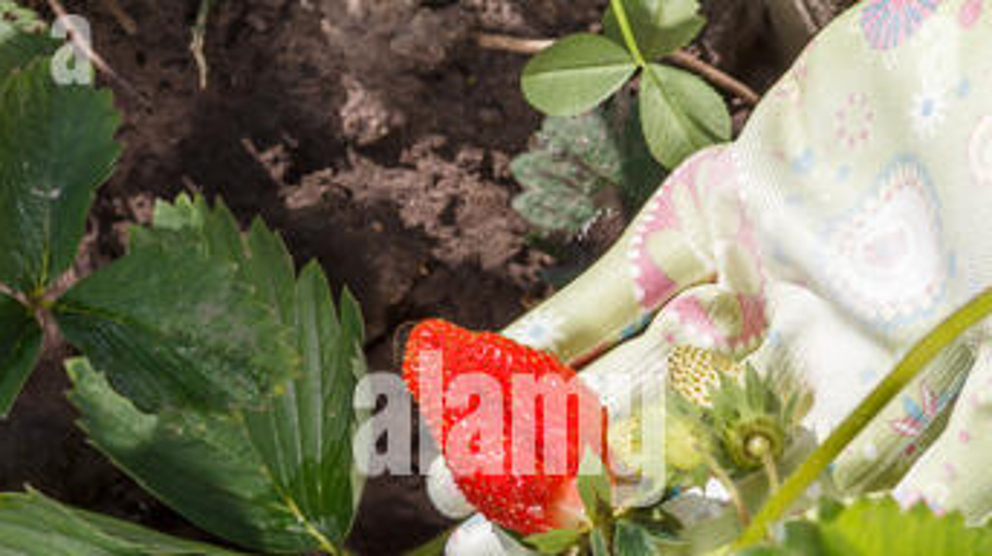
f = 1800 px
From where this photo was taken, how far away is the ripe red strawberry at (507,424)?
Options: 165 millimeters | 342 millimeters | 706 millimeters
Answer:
342 millimeters
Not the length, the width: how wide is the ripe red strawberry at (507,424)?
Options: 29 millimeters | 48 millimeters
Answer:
29 millimeters
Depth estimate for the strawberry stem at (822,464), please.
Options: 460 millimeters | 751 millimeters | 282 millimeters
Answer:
282 millimeters
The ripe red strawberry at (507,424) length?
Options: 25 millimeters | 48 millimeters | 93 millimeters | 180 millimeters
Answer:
48 millimeters
